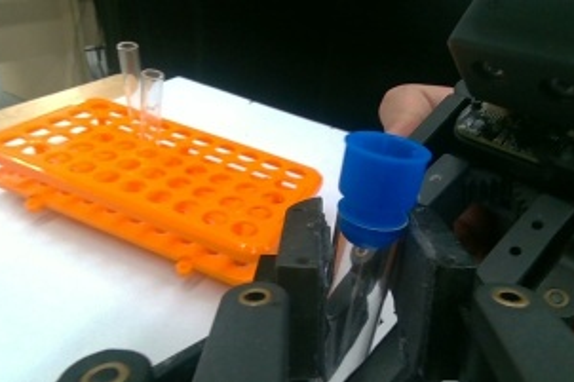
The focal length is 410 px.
Query: Can I get the width of the blue cap? Measure in millimetres. Roughly is fine.
Result: The blue cap: about 17 mm.
